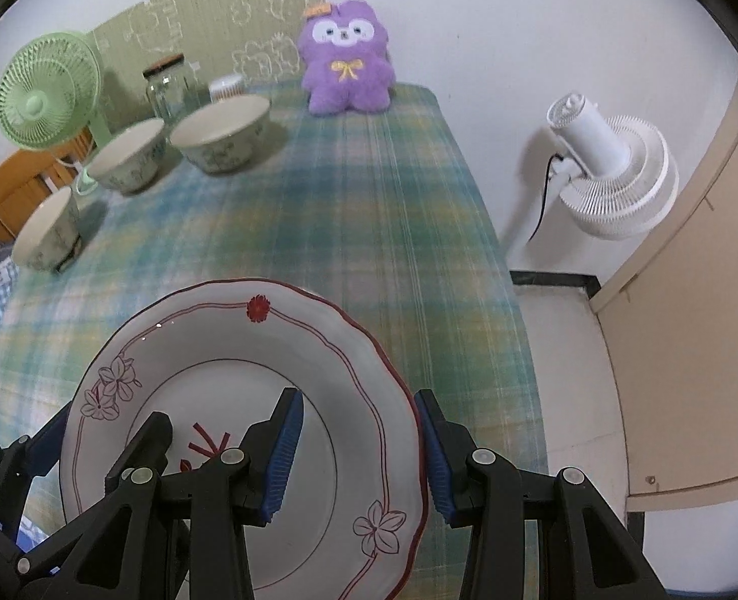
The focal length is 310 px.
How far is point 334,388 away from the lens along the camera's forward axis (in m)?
0.120

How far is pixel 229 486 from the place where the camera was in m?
0.059

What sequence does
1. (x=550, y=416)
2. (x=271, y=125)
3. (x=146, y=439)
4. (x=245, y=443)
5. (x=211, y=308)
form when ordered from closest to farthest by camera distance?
(x=245, y=443) → (x=146, y=439) → (x=211, y=308) → (x=271, y=125) → (x=550, y=416)

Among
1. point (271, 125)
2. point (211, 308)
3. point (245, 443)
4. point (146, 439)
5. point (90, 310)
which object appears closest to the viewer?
point (245, 443)

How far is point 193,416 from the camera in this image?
12.7 centimetres

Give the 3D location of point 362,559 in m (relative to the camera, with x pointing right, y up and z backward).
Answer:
(-0.001, -0.089, -0.079)

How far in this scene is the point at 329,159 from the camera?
0.337 meters

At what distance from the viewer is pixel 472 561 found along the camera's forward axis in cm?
4.4

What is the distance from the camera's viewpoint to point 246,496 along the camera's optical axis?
0.061m

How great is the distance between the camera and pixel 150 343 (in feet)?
0.426

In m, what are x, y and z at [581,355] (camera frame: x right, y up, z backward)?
(0.823, -0.200, -0.979)

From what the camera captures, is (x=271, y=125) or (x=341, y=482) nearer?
(x=341, y=482)

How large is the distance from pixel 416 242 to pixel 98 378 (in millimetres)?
259

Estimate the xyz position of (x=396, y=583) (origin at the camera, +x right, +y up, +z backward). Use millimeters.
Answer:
(11, -92, -69)

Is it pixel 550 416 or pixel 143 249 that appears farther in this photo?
pixel 550 416

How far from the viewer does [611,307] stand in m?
0.970

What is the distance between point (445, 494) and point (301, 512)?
7.1cm

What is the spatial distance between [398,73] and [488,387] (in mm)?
553

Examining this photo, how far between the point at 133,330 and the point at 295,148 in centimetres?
30.5

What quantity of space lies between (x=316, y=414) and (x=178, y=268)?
0.219 metres

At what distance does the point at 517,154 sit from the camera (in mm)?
618

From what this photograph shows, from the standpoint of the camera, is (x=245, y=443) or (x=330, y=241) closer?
(x=245, y=443)

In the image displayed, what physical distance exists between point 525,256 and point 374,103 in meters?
0.798
